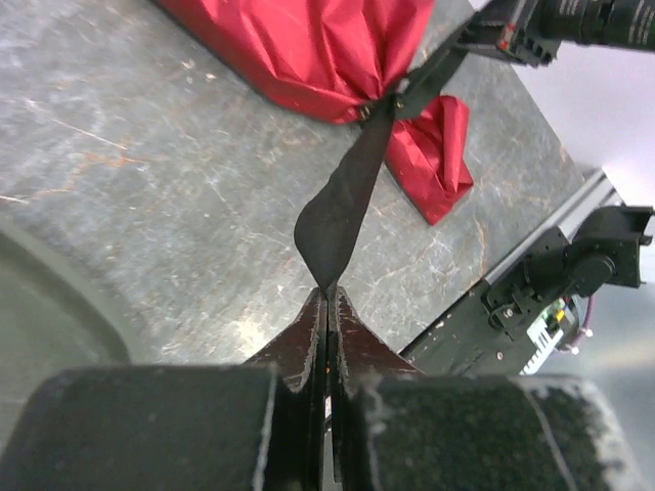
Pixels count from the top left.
Check: the point at (537, 256) nearer than 200 millimetres to camera? Return a boolean. -> False
Measure the straight-line distance from the point at (537, 256) to the point at (483, 164). In mm, please. -> About 148 millimetres
How far is the point at (368, 247) from where the picture was taken? In mm, please. -> About 442 millimetres
